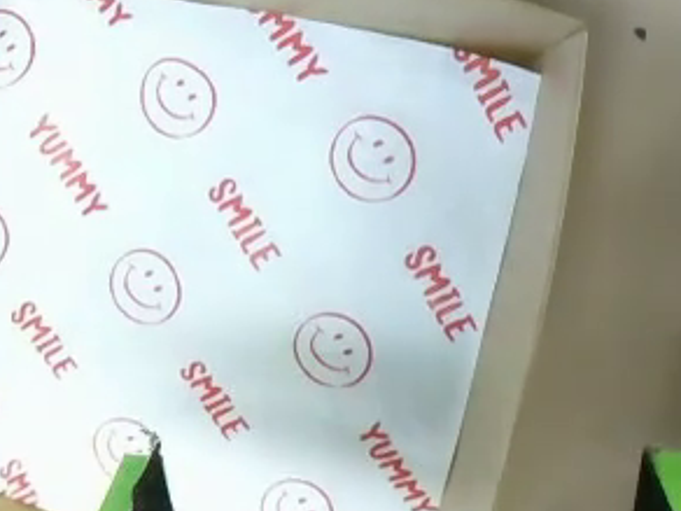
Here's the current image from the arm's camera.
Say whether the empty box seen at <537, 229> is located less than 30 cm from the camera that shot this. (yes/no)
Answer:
Yes.
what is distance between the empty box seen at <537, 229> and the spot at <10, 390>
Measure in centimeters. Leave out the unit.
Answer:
13.8
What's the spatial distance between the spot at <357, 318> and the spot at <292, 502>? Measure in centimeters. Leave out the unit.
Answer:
5.1
